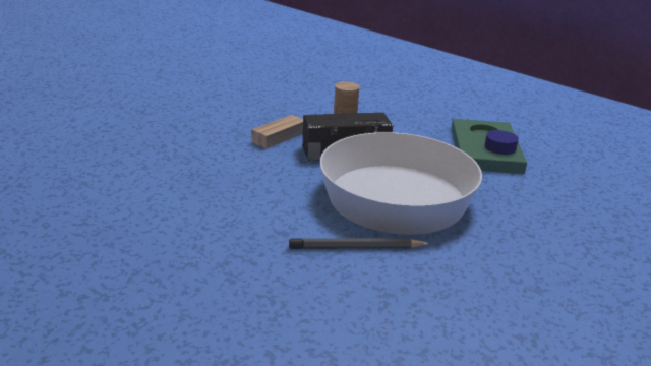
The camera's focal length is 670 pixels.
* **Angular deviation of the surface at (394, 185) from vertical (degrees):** 90
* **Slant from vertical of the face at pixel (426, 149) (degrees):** 16
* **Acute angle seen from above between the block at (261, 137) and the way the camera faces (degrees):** 40
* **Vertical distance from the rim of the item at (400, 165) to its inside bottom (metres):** 0.03
